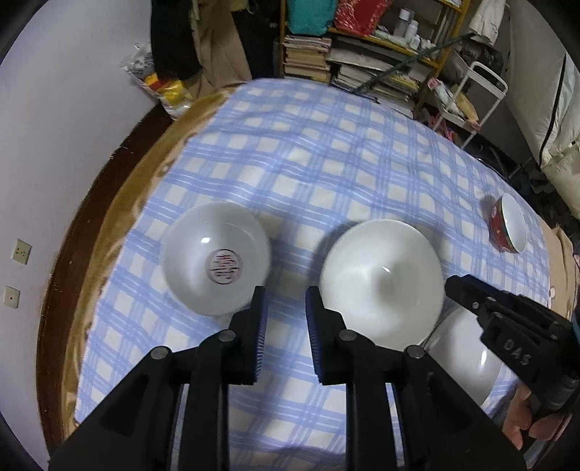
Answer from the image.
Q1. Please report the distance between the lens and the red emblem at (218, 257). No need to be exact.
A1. 25 centimetres

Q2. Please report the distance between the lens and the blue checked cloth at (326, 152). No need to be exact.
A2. 31 centimetres

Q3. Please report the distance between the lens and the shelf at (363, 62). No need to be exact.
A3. 71 centimetres

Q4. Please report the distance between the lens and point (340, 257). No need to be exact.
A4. 23 centimetres

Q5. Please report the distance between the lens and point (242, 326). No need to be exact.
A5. 9 centimetres

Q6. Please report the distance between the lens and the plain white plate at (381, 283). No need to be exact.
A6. 25 centimetres

